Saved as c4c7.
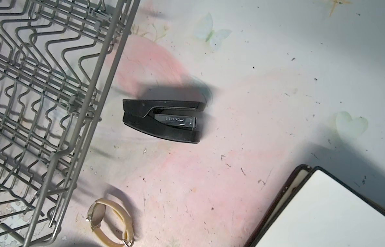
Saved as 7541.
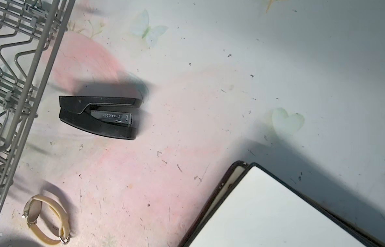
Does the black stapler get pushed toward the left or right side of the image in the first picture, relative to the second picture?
Right
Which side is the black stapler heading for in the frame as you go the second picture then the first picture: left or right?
Right
